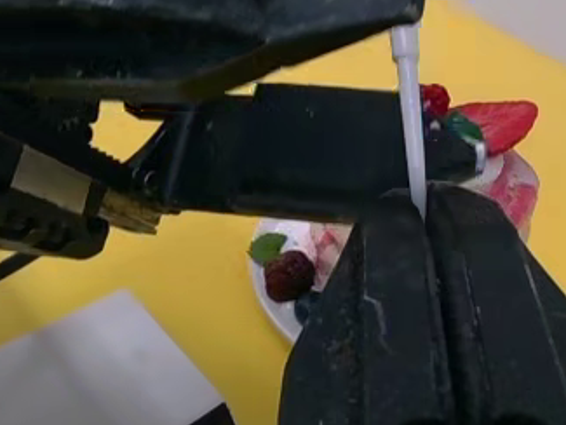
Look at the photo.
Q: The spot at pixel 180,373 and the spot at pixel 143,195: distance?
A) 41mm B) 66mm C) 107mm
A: C
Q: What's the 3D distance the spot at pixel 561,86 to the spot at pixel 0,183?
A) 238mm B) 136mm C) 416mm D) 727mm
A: C
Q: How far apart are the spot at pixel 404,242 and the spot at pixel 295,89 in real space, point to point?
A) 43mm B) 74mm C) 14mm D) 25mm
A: B
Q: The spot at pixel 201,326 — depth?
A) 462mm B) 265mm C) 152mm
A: B
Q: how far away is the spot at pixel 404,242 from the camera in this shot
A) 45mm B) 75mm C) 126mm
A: B
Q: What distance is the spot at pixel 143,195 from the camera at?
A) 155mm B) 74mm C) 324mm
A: A
